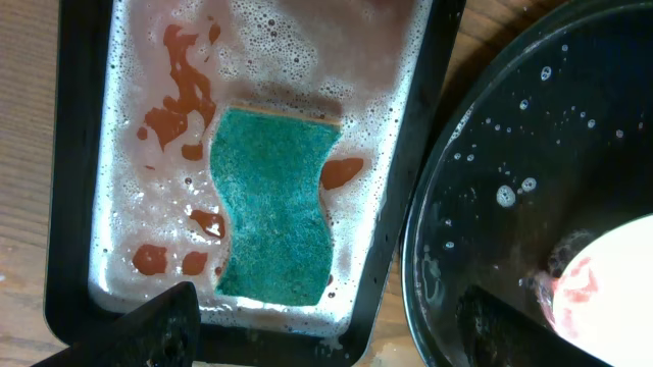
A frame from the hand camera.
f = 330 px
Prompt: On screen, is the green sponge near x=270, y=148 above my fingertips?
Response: Yes.

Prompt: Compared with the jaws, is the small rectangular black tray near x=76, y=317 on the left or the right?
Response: Left.

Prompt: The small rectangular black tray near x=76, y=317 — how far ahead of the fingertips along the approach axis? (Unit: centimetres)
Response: 7.5 centimetres.

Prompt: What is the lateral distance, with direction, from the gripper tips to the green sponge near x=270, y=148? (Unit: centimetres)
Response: 3.2 centimetres to the left.

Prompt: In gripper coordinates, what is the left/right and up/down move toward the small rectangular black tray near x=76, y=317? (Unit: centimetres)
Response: 15.6 centimetres to the left / 9.2 centimetres down.

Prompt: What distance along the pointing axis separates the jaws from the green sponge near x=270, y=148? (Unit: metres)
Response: 0.108 metres.

